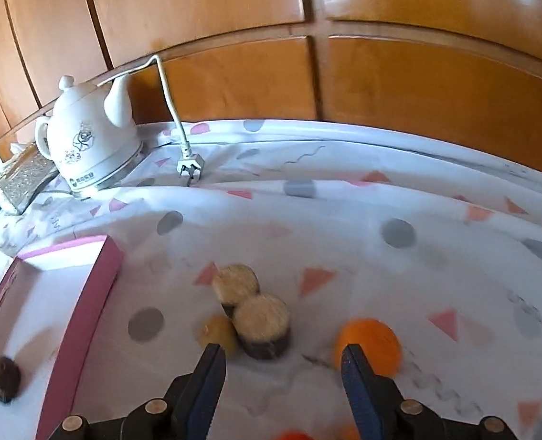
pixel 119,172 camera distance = 0.409 m
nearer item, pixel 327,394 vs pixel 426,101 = Pixel 327,394
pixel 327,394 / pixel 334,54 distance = 0.338 m
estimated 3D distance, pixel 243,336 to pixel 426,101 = 0.311 m
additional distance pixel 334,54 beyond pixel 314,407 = 0.161 m
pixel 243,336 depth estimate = 0.158 m
